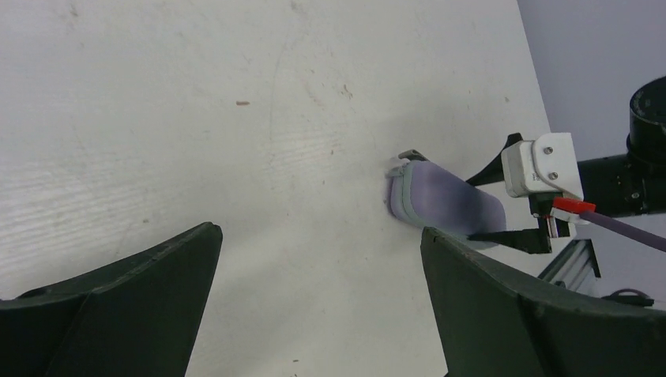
**Question:** Tell me how far into the scene the spot at x=607, y=98 sits, measured from the camera. [centimeters] Answer in a sentence.
**Answer:** I'd estimate 69.5 centimetres.

**Question:** please estimate depth for the spot at x=44, y=127
[centimeters] Tell me briefly.
**Answer:** Close to 20.7 centimetres.

**Question:** What's the as-the-crow-flies distance from the spot at x=371, y=259 to the spot at x=387, y=78 in centimeters? Answer in a sentence.
**Answer:** I'd say 22.0 centimetres.

**Question:** Estimate the distance between the camera and the spot at x=387, y=78. [centimeters] Tell me briefly.
**Answer:** Approximately 42.2 centimetres.

**Question:** Is the spot at x=601, y=167 or the spot at x=618, y=340 the nearer one? Answer in a sentence.
**Answer:** Pretty sure it's the spot at x=618, y=340.

**Question:** The spot at x=503, y=114 or the spot at x=371, y=259: which one is nearer the camera? Tell me briefly.
**Answer:** The spot at x=371, y=259, by the look of it.

**Question:** Checking: how far is the spot at x=503, y=114 from the spot at x=44, y=127 in centimeters? Tell me briefly.
**Answer:** Looks like 63.9 centimetres.

